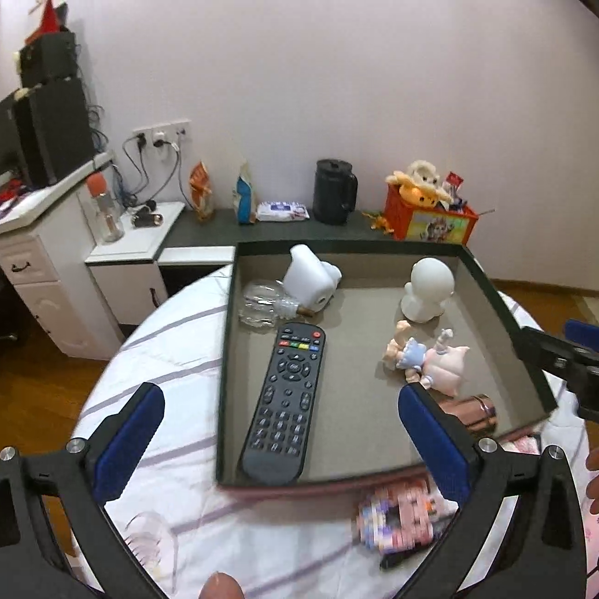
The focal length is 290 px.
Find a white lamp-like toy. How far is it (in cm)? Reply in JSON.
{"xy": [311, 278], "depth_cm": 26.7}
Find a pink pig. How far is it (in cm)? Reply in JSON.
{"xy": [424, 357], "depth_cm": 22.3}
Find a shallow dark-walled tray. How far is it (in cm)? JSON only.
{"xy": [224, 368], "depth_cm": 19.7}
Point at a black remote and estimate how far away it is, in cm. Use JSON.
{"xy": [285, 406], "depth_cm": 20.6}
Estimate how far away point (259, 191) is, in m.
1.076
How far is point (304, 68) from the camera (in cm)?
72.6
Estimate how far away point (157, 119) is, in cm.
84.5
